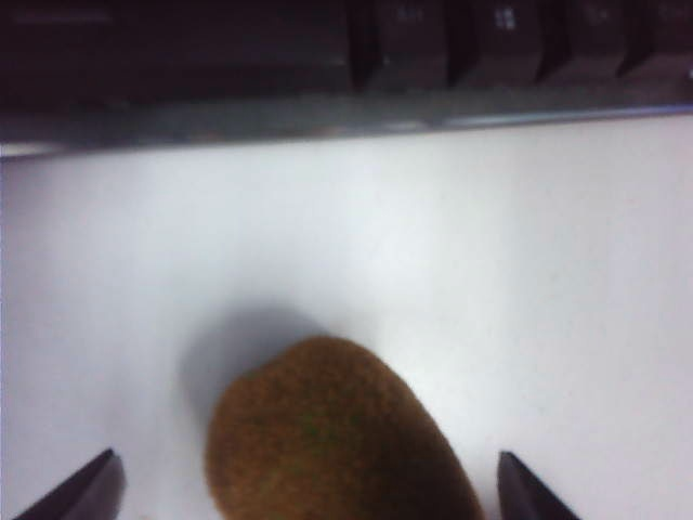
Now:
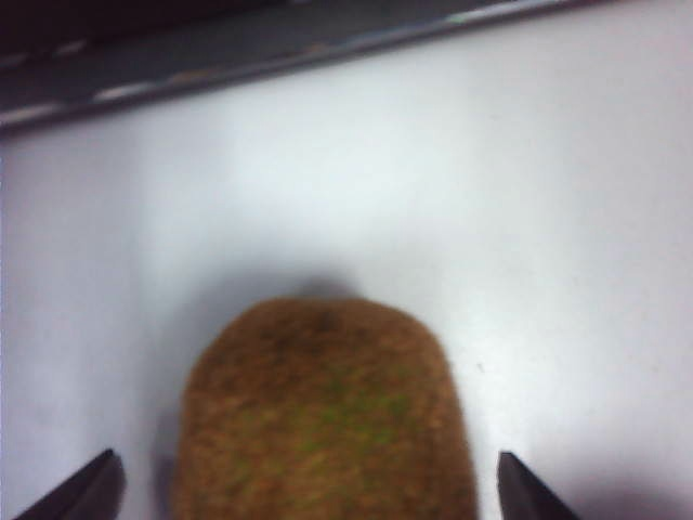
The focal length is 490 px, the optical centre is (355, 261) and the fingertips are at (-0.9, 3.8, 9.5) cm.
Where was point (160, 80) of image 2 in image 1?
[182, 137]
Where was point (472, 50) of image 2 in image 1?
[428, 150]
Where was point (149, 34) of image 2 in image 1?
[185, 103]
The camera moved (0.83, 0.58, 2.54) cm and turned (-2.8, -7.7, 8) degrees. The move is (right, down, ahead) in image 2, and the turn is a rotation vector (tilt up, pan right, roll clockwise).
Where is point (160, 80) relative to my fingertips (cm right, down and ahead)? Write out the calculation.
Same point in image 1: (182, 137)
Lens distortion: small
Corrected for the turn = (182, 137) rotated by (2.8, 7.7, -8) degrees = (235, 137)
Parallax in x = 235 - 160 = 75 px
Pixels from centre = 235 - 355 = -120 px
Depth = (focal length × move right - pixels from centre × move ahead) / parallax = (490 × 0.83 - (-120) × 2.54) / 75 = (406.7 - (-304.8)) / 75 = 711.5 / 75 = 9.5 cm
Right of the camera = (x - centre x) × depth / focal length = (160 - 355) × 9.5 / 490 = -3.8 cm
Down from the camera = (y - centre y) × depth / focal length = (80 - 261) × 9.5 / 490 = -3.5 cm
From the fingertips = (right, down, depth) - fingertips = (-3.8, -3.5, 9.5) - (-0.9, 3.8, 9.5) = (-2.9, -7.3, 0.0) cm
Between the fingers? no
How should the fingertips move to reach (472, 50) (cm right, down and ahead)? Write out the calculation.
Same point in image 1: (428, 150)
Lens distortion: small
Corrected for the turn = (428, 150) rotated by (2.8, 7.7, -8) degrees = (480, 107)
Parallax in y = 107 - 50 = 57 px
Pixels from centre = 107 - 261 = -154 px
Depth = (focal length × move down - pixels from centre × move ahead) / parallax = (490 × 0.58 - (-154) × 2.54) / 57 = (284.2 - (-391.16)) / 57 = 675.36 / 57 = 11.8 cm
Right of the camera = (x - centre x) × depth / focal length = (472 - 355) × 11.8 / 490 = 2.8 cm
Down from the camera = (y - centre y) × depth / focal length = (50 - 261) × 11.8 / 490 = -5.1 cm
From the fingertips = (right, down, depth) - fingertips = (2.8, -5.1, 11.8) - (-0.9, 3.8, 9.5) = (3.7, -8.9, 2.3) cm
Between the fingers? no
